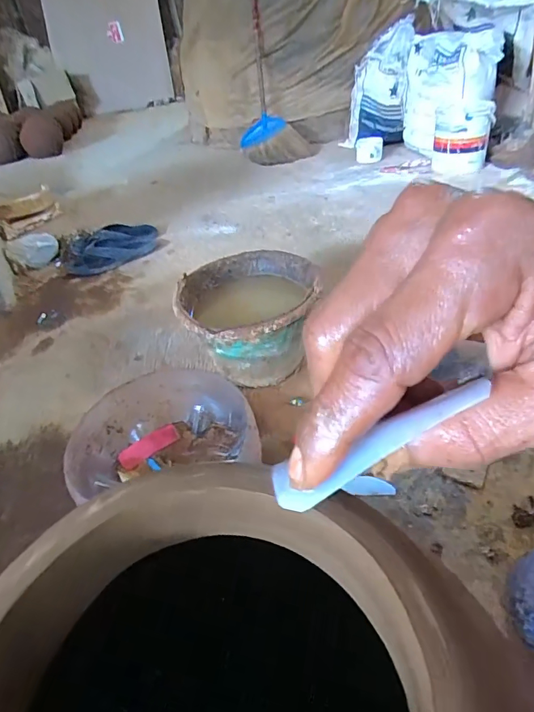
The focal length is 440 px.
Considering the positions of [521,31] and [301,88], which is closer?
[521,31]

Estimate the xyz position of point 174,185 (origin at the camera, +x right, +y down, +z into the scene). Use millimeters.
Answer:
(-385, -715, 1846)

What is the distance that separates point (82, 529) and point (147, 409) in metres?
0.551

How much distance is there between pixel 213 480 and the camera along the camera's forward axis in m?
0.152

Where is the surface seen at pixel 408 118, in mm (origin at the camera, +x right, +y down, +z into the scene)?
(516, -868, 1609)

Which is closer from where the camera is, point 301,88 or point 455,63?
point 455,63

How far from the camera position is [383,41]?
181.0cm

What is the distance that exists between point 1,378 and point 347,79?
6.049 ft

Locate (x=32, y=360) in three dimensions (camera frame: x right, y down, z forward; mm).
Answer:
(-478, 10, 900)

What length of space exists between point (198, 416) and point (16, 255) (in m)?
0.884

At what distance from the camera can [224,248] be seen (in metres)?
1.253

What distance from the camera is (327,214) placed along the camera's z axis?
1.294 m

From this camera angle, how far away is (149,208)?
1.768m

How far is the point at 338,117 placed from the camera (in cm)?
202.2

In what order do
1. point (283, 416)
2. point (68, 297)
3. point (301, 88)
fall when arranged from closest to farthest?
point (283, 416) < point (68, 297) < point (301, 88)

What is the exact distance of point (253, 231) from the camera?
128.3 centimetres

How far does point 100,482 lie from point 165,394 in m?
0.155

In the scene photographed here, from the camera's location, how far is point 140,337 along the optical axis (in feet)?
3.114

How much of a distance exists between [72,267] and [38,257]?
0.388 ft

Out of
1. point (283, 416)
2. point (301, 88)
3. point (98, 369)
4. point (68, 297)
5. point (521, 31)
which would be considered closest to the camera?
point (283, 416)

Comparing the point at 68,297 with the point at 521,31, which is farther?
the point at 521,31

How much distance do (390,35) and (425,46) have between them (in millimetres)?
471

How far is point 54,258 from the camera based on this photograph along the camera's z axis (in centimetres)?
127.3
